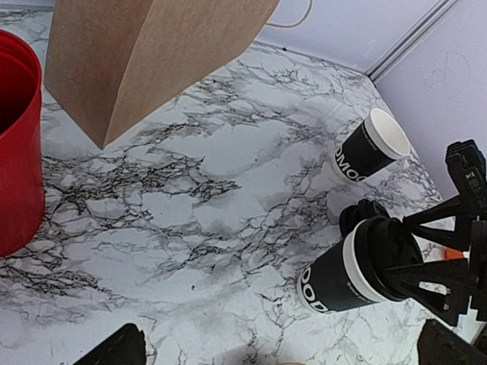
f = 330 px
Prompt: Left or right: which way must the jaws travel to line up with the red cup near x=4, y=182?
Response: Pretty sure it's left.

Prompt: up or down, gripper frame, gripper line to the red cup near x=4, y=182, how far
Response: Moving 2.3 cm up aligns it.

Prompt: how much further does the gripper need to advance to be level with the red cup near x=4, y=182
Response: The red cup near x=4, y=182: 6.6 cm.

